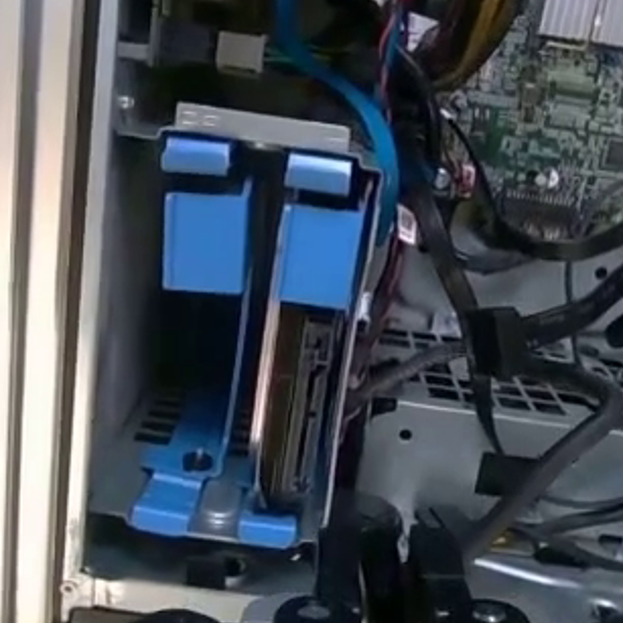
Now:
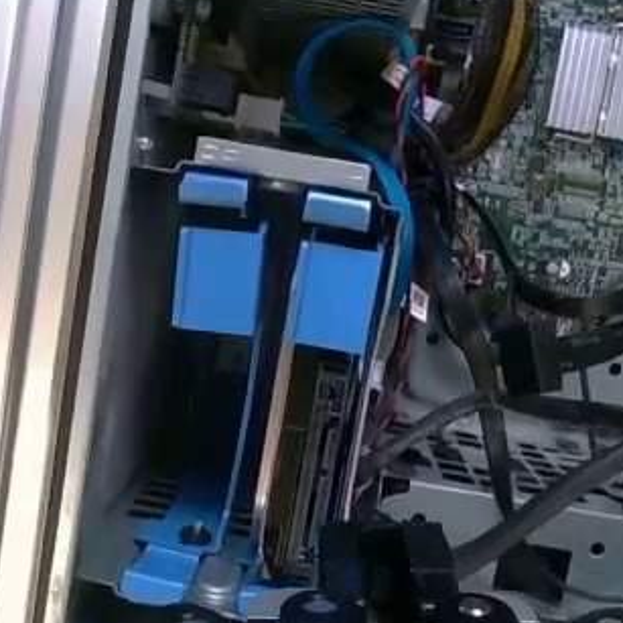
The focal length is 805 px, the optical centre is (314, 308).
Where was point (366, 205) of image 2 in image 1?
[346, 169]
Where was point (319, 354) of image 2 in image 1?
[304, 309]
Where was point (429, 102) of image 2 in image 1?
[415, 21]
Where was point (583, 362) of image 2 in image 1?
[549, 337]
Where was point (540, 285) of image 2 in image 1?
[529, 195]
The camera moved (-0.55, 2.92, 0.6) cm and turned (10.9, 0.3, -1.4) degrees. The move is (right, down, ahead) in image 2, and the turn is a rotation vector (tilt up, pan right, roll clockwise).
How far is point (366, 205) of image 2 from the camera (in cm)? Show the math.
Match in image 1: (346, 169)
Lens distortion: small
Without the rotation = (346, 169) rotated by (-10.9, -0.3, 1.4) degrees = (343, 324)
Disparity in y = 324 - 205 = 119 px
Pixels from centre = 324 - 308 = 16 px
Depth = (focal length × move down - pixels from centre × move ahead) / disparity = (805 × 2.92 - 16 × 0.6) / 119 = (2350.6 - 9.6) / 119 = 2341 / 119 = 19.7 cm
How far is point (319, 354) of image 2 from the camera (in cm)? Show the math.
Match in image 1: (304, 309)
Lens distortion: small
Without the rotation = (304, 309) rotated by (-10.9, -0.3, 1.4) degrees = (298, 464)
Disparity in y = 464 - 354 = 110 px
Pixels from centre = 464 - 308 = 156 px
Depth = (focal length × move down - pixels from centre × move ahead) / disparity = (805 × 2.92 - 156 × 0.6) / 110 = (2350.6 - 93.6) / 110 = 2257 / 110 = 20.5 cm
